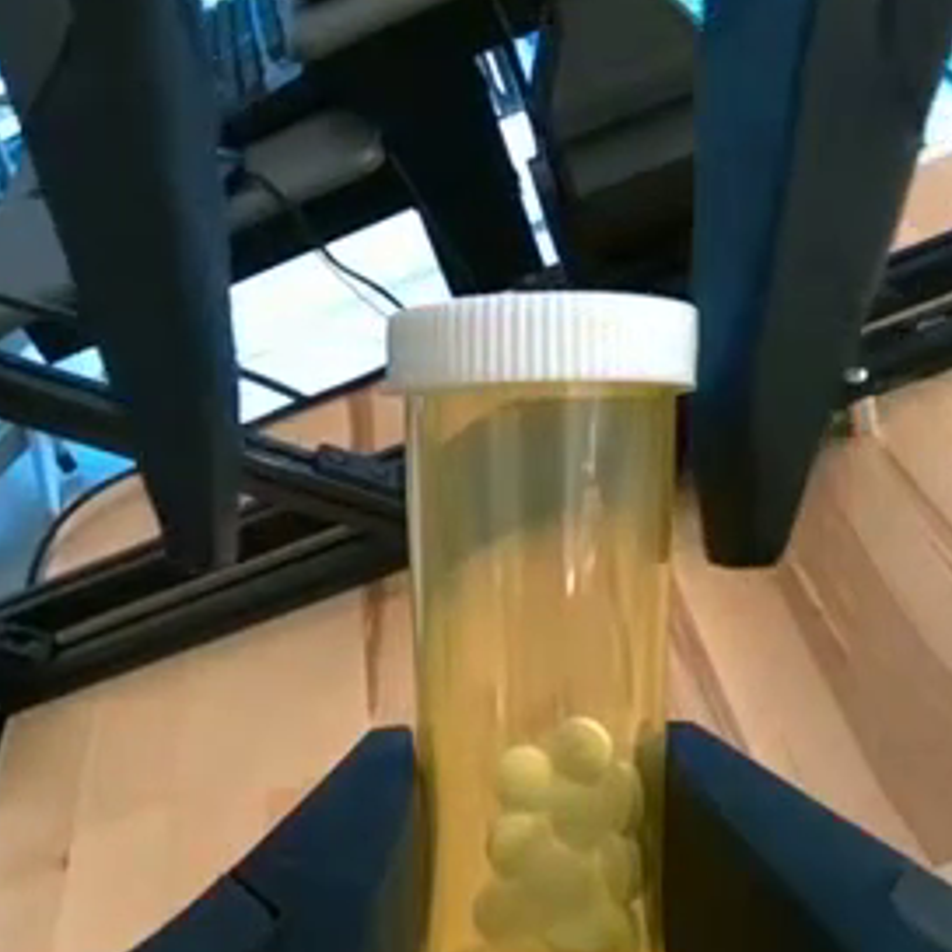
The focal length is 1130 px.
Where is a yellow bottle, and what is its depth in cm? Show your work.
Pixel: (540, 379)
Edge pixels: (418, 677), (663, 677)
Size in pixels = 663 - 418 = 245 px
Physical size: about 2.1 cm
Distance from the camera = focal length * physical size / size in pixels = 1130 * 2.1 / 245 = 9.7 cm
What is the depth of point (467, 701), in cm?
9.8
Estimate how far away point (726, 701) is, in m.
0.392
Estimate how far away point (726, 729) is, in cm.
38.3
